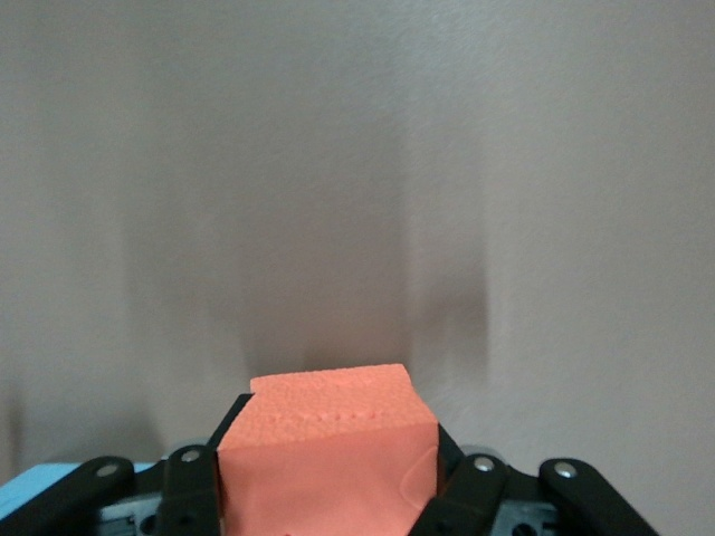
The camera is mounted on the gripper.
Less than 20 cm from the camera: is that where the spot at pixel (x=250, y=415) is?
1: No
2: Yes
2
Less than 10 cm from the camera: is that where the spot at pixel (x=566, y=343) is?
1: Yes
2: No
2
Less than 10 cm from the camera: is that where the spot at pixel (x=208, y=29) is?
1: Yes
2: No
2
Less than 41 cm from the camera: is that where the spot at pixel (x=639, y=298) is?
1: No
2: Yes
2
Less than 30 cm from the camera: is that where the spot at pixel (x=682, y=426) is?
1: Yes
2: No
1
Less than 40 cm from the camera: is that where the spot at pixel (x=244, y=207) is?
1: No
2: Yes
2
Distance from the spot at pixel (x=250, y=415) to the spot at pixel (x=682, y=426)?
1: 17 cm
2: 49 cm
3: 29 cm
1
